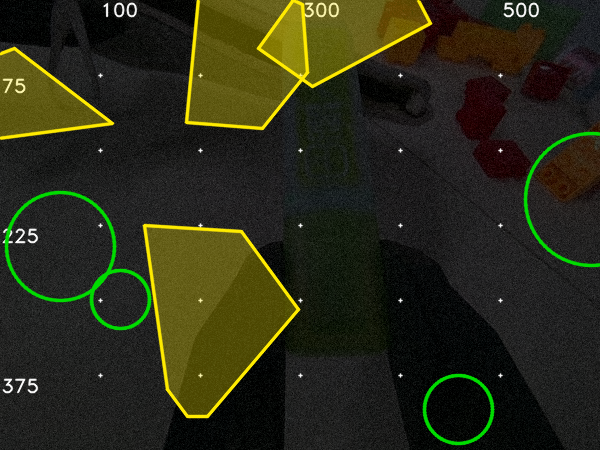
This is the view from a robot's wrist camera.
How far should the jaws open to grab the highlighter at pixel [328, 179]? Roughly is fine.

2 cm

